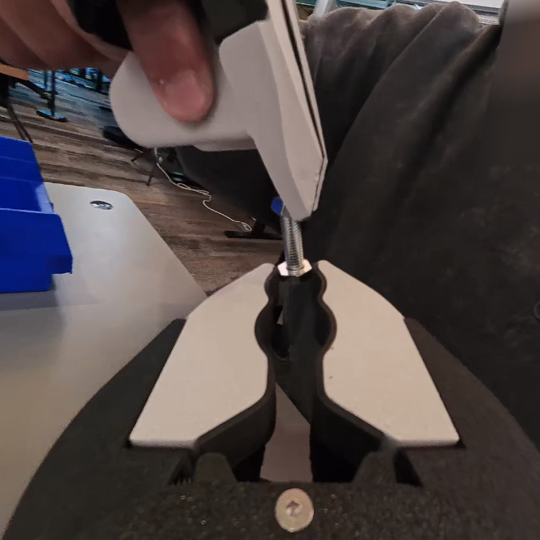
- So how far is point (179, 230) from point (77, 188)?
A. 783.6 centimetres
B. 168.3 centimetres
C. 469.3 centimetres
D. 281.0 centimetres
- B
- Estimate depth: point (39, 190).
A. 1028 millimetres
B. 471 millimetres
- B
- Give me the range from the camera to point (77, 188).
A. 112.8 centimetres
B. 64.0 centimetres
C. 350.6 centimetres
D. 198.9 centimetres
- B
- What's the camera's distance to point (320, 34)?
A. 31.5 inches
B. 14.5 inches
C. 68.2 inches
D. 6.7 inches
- B
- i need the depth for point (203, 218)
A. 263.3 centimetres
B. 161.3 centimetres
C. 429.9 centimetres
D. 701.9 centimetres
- A
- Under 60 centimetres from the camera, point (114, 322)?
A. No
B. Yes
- B
